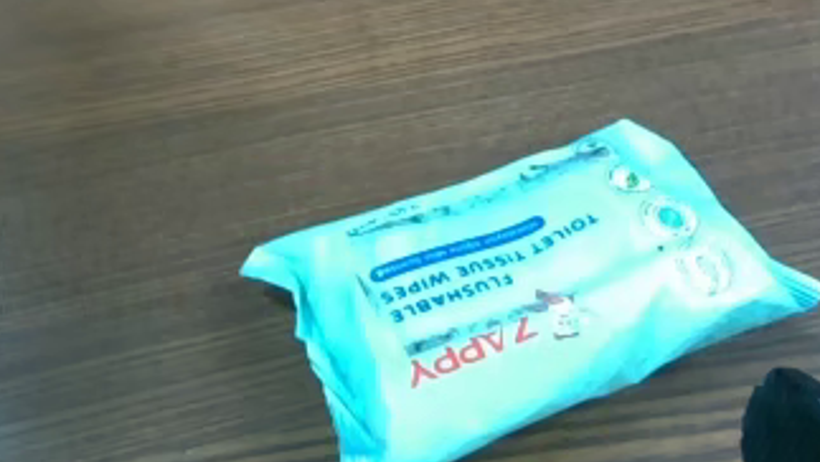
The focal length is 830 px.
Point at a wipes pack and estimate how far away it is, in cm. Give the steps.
Location: (509, 293)
Edges: (319, 373), (713, 198)
Size in pixels = sqrt((713 - 319)**2 + (373 - 198)**2) = 431 px
True size ~ 11.4 cm
Depth = focal length * true size / size in pixels = 830 * 11.4 / 431 = 22.0 cm
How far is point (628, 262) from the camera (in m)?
0.209
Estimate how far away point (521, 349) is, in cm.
19.6
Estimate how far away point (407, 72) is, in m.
0.305
